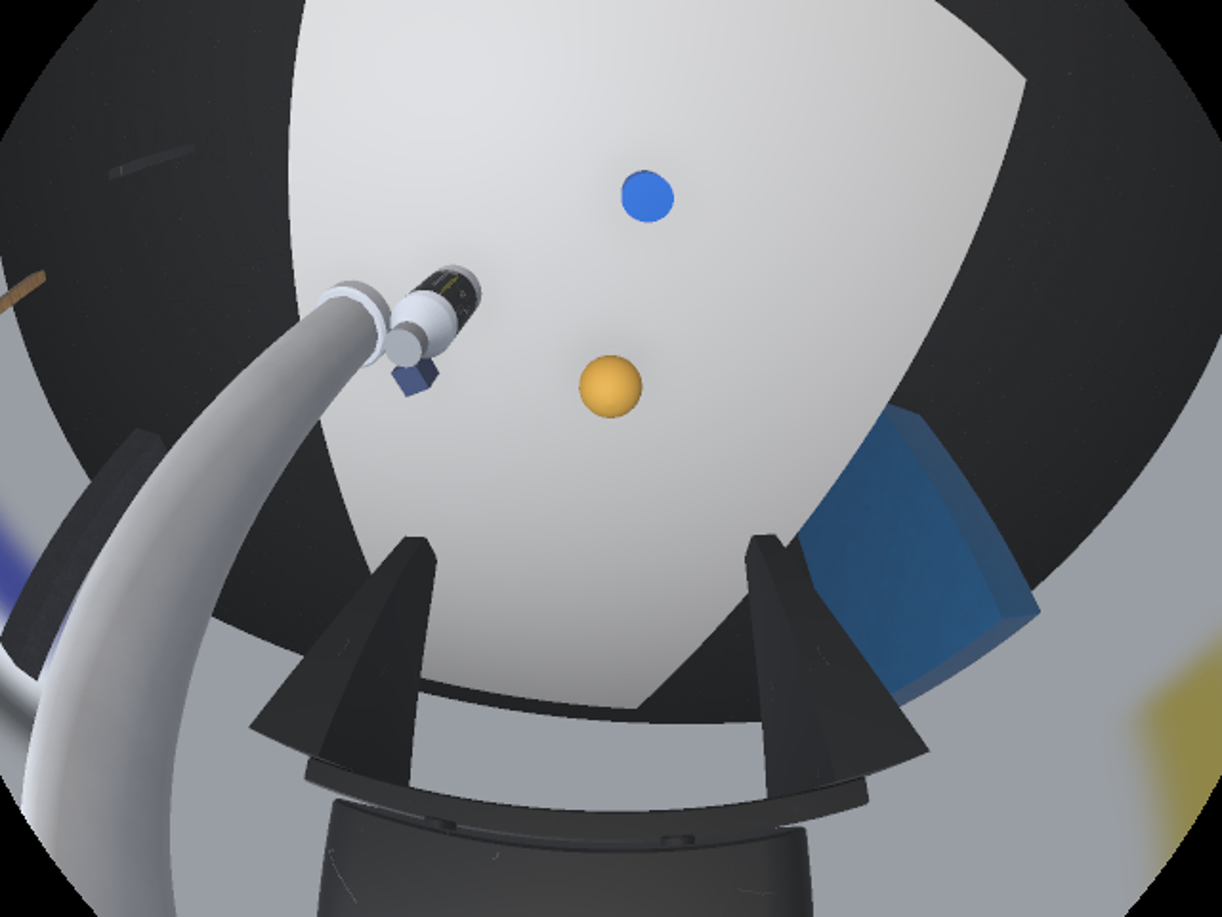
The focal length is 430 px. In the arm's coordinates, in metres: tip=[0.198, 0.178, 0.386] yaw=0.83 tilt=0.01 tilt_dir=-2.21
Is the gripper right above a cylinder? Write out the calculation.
Cylinder: at (646, 195)
Where the gripper would land: (611, 252)
Offset right in the picture ≈ 0.027 m
Offset up in the picture ≈ 0.053 m
Picture right, in the arm's axes = (cos(yaw), sin(yaw)) = (cos(0.83), sin(0.83)) = (0.675, 0.738)
Picture up, in the arm's axes = (-sin(yaw), cos(yaw)) = (-0.738, 0.675)
Move = offset right × picture right + offset up × picture up = 0.027 × (0.675, 0.738) + 0.053 × (-0.738, 0.675) = (-0.021, 0.056) m
New position = tip + move = (0.198, 0.178) + (-0.021, 0.056) = (0.177, 0.234) m
Distance to move = √((-0.021)² + 0.056²) = 0.060 m
Lined up (within 0.02 m)? 0.060 ≥ 0.02, so no
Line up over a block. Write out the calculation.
Block: at (415, 377)
Where the gripper would land: (611, 252)
Offset right in the picture ≈ -0.188 m
Offset up in the picture ≈ -0.094 m
Picture right, in the arm's axes = (cos(yaw), sin(yaw)) = (cos(0.83), sin(0.83)) = (0.675, 0.738)
Picture up, in the arm's axes = (-sin(yaw), cos(yaw)) = (-0.738, 0.675)
Move = offset right × picture right + offset up × picture up = -0.188 × (0.675, 0.738) + (-0.094) × (-0.738, 0.675) = (-0.058, -0.202) m
New position = tip + move = (0.198, 0.178) + (-0.058, -0.202) = (0.140, -0.024) m
Distance to move = √((-0.058)² + (-0.202)²) = 0.210 m
Lined up before the move (within 0.02 m)? 0.210 ≥ 0.02, so no
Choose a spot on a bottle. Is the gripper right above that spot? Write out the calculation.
Bottle: at (432, 316)
Where the gripper would land: (611, 252)
Offset right in the picture ≈ -0.124 m
Offset up in the picture ≈ -0.014 m
Picture right, in the arm's axes = (cos(yaw), sin(yaw)) = (cos(0.83), sin(0.83)) = (0.675, 0.738)
Picture up, in the arm's axes = (-sin(yaw), cos(yaw)) = (-0.738, 0.675)
Move = offset right × picture right + offset up × picture up = -0.124 × (0.675, 0.738) + (-0.014) × (-0.738, 0.675) = (-0.073, -0.101) m
New position = tip + move = (0.198, 0.178) + (-0.073, -0.101) = (0.125, 0.077) m
Distance to move = √((-0.073)² + (-0.101)²) = 0.125 m
Lined up (within 0.02 m)? 0.125 ≥ 0.02, so no
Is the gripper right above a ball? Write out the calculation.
Ball: at (610, 386)
Where the gripper would land: (611, 252)
Offset right in the picture ≈ -0.002 m
Offset up in the picture ≈ -0.101 m
Picture right, in the arm's axes = (cos(yaw), sin(yaw)) = (cos(0.83), sin(0.83)) = (0.675, 0.738)
Picture up, in the arm's axes = (-sin(yaw), cos(yaw)) = (-0.738, 0.675)
Move = offset right × picture right + offset up × picture up = -0.002 × (0.675, 0.738) + (-0.101) × (-0.738, 0.675) = (0.073, -0.070) m
New position = tip + move = (0.198, 0.178) + (0.073, -0.070) = (0.271, 0.108) m
Distance to move = √(0.073² + (-0.070)²) = 0.101 m
Lined up (within 0.02 m)? 0.101 ≥ 0.02, so no
